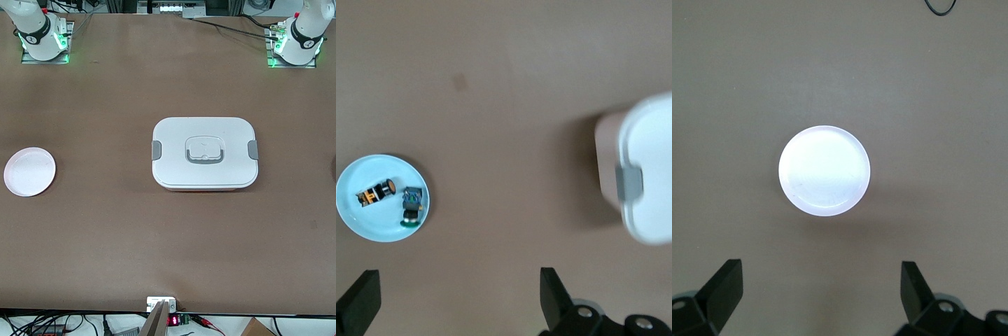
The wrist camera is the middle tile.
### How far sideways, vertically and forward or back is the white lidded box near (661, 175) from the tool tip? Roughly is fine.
Right 12 in, up 1 in, forward 10 in.

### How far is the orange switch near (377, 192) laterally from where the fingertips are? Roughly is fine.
Left 7 in.

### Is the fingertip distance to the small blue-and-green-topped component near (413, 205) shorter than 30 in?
Yes.

